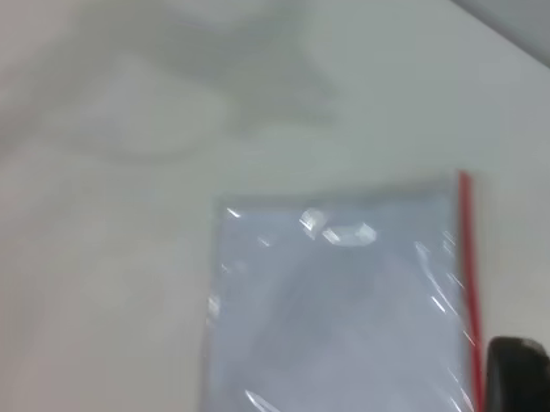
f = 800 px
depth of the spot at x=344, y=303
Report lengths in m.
0.664 m.
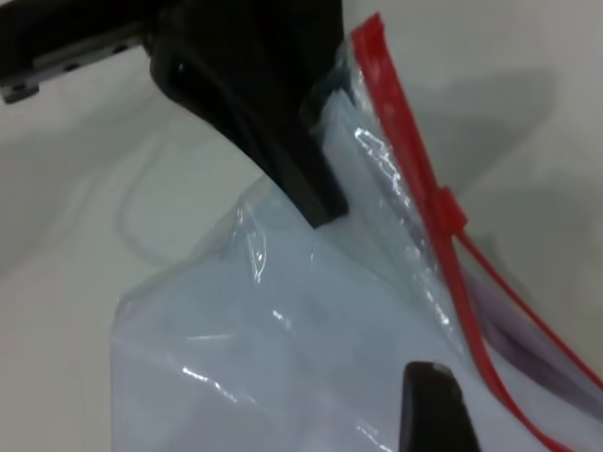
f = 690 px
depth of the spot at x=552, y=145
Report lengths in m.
0.262 m.
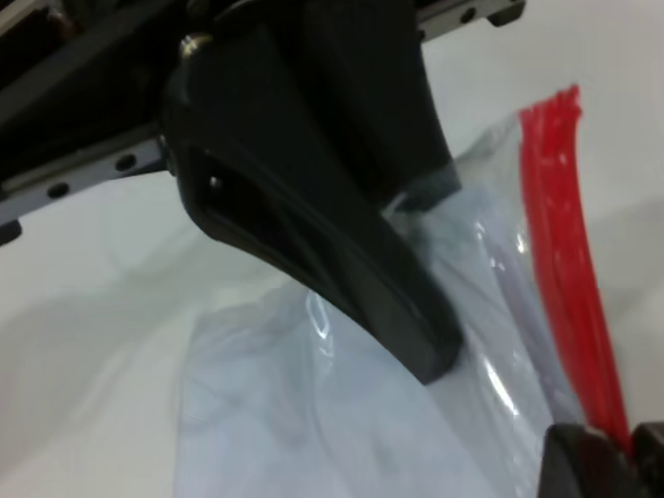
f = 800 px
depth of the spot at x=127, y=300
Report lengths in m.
0.356 m.
